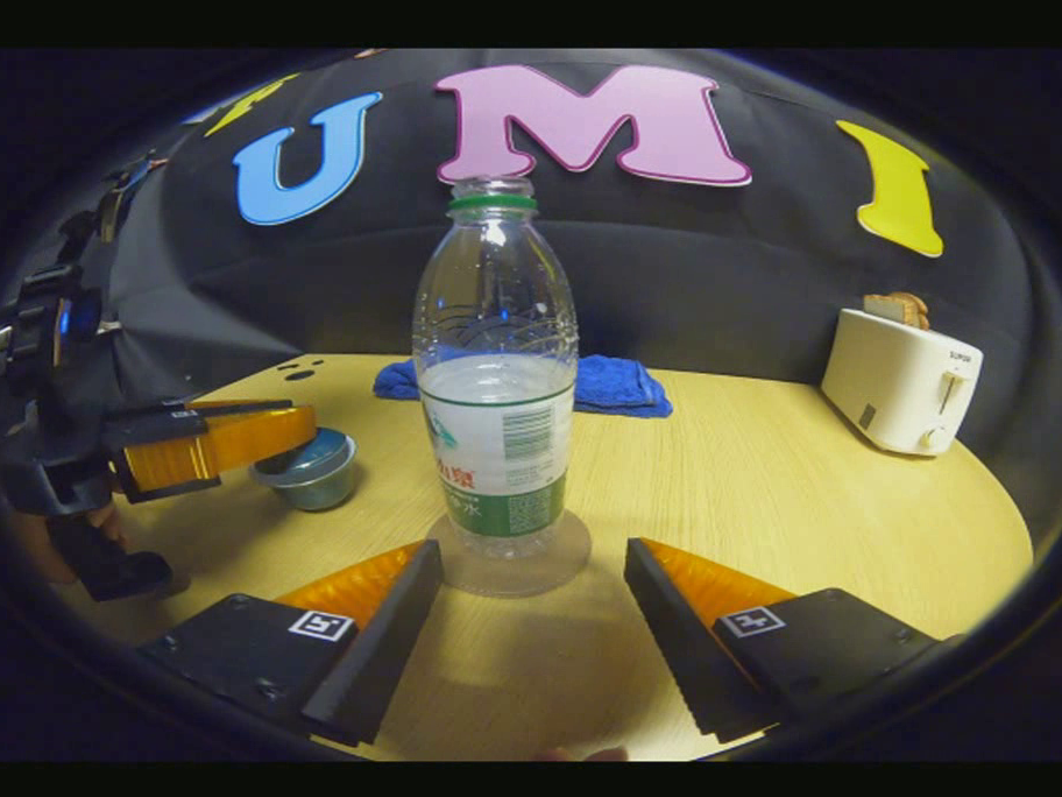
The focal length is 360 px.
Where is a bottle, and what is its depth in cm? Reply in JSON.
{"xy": [495, 382], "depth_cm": 12.7}
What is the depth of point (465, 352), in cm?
12.2
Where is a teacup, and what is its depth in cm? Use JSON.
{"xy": [313, 470], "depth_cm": 19.6}
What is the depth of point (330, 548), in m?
0.190
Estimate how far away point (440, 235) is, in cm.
42.0
